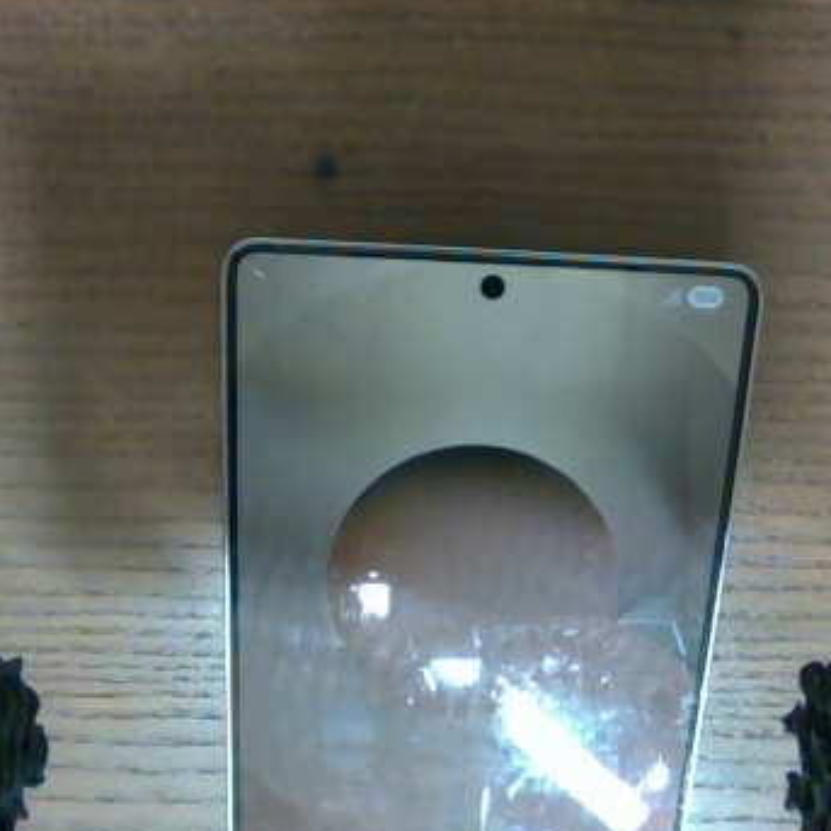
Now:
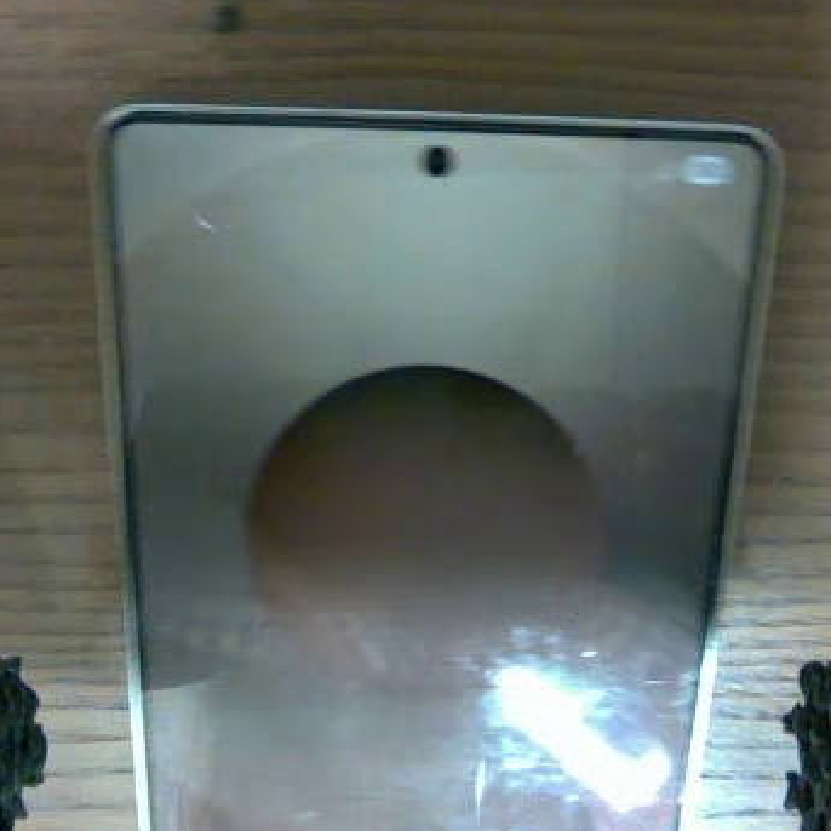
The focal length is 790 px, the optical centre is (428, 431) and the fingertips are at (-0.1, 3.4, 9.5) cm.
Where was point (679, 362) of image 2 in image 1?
[684, 445]
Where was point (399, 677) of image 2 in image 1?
[446, 698]
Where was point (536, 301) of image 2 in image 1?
[568, 396]
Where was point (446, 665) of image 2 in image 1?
[486, 687]
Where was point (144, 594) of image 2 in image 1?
[240, 624]
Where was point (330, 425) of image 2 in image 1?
[397, 490]
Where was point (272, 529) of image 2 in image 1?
[347, 573]
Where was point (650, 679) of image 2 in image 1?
[655, 702]
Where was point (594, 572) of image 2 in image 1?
[610, 612]
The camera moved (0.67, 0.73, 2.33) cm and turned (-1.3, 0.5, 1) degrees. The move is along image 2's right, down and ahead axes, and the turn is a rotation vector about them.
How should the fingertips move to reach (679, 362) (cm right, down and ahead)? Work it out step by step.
Match in image 1: (684, 445)
Lens distortion: small
With the camera's turn undone = (684, 445) rotated by (1.3, -0.5, -1) degrees = (676, 423)
Disparity in y = 423 - 362 = 61 px
Pixels from centre = 423 - 431 = -8 px
Depth = (focal length · move down - pixels from centre · move ahead) / disparity = (790 · 0.73 - (-8) · 2.33) / 61 = (576.7 - (-18.64)) / 61 = 595.34 / 61 = 9.8 cm
Right of the camera = (x - centre x) · depth / focal length = (679 - 428) · 9.8 / 790 = 3.1 cm
Down from the camera = (y - centre y) · depth / focal length = (362 - 431) · 9.8 / 790 = -0.9 cm
From the fingertips = (right, down, depth) - fingertips = (3.1, -0.9, 9.8) - (-0.1, 3.4, 9.5) = (3.2, -4.3, 0.3) cm
Would the fingertips close on that exact spot? no
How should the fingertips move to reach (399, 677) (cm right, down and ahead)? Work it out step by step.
Match in image 1: (446, 698)
Lens distortion: small
With the camera's turn undone = (446, 698) rotated by (1.3, -0.5, -1) degrees = (443, 678)
Disparity in x = 443 - 399 = 44 px
Pixels from centre = 443 - 428 = 15 px
Depth = (focal length · move right - pixels from centre · move ahead) / disparity = (790 · 0.67 - 15 · 2.33) / 44 = (529.3 - 34.95) / 44 = 494.35 / 44 = 11.2 cm
Right of the camera = (x - centre x) · depth / focal length = (399 - 428) · 11.2 / 790 = -0.4 cm
Down from the camera = (y - centre y) · depth / focal length = (677 - 431) · 11.2 / 790 = 3.5 cm
From the fingertips = (right, down, depth) - fingertips = (-0.4, 3.5, 11.2) - (-0.1, 3.4, 9.5) = (-0.3, 0.1, 1.7) cm
Would the fingertips close on that exact spot? maybe
